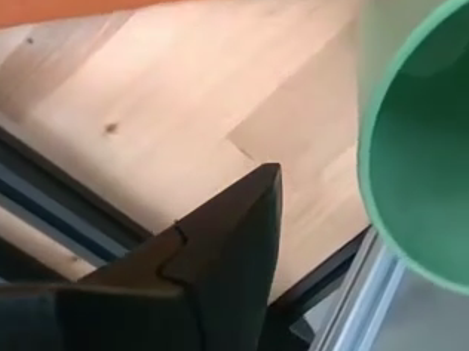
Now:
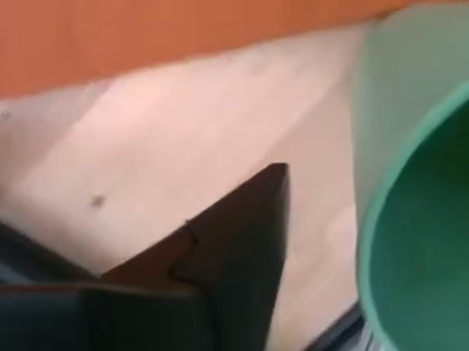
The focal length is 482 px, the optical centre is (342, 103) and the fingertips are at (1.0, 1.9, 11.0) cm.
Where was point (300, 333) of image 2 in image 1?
[295, 267]
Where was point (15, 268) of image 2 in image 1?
[38, 188]
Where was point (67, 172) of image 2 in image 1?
[84, 98]
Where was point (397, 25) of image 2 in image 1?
out of view
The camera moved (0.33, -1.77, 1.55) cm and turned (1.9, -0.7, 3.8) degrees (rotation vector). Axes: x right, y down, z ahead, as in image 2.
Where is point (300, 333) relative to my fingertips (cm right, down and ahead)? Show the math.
Match in image 1: (295, 267)
Lens distortion: small
Without the rotation = (295, 267) rotated by (-1.9, 0.7, -3.8) degrees = (312, 287)
Shift in y = 287 - 333 = -46 px
Pixels from centre = 287 - 103 = 184 px
Depth = (focal length * move down - pixels from centre * move ahead) / shift = (482 * (-1.77) - 184 * 1.55) / (-46) = (-853.14 - 285.2) / (-46) = -1138.34 / (-46) = 24.7 cm
Right of the camera ≈ -2.2 cm
Down from the camera ≈ 12.0 cm
Offset = (right, down, depth) - fingertips = (-2.2, 12.0, 24.7) - (1.0, 1.9, 11.0) = (-3.2, 10.1, 13.7) cm
Would closing now pinch that exact spot? no
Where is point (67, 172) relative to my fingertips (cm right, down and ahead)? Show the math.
Match in image 1: (84, 98)
Lens distortion: small
Without the rotation = (84, 98) rotated by (-1.9, 0.7, -3.8) degrees = (92, 131)
Shift in y = 131 - 172 = -41 px
Pixels from centre = 131 - 103 = 28 px
Depth = (focal length * move down - pixels from centre * move ahead) / shift = (482 * (-1.77) - 28 * 1.55) / (-41) = (-853.14 - 43.4) / (-41) = -896.54 / (-41) = 21.9 cm
Right of the camera = (x - centre x) * depth / focal length = (67 - 342) * 21.9 / 482 = -12.5 cm
Down from the camera = (y - centre y) * depth / focal length = (172 - 103) * 21.9 / 482 = 3.1 cm
Offset = (right, down, depth) - fingertips = (-12.5, 3.1, 21.9) - (1.0, 1.9, 11.0) = (-13.5, 1.2, 10.9) cm
Would closing now pinch that exact spot? no
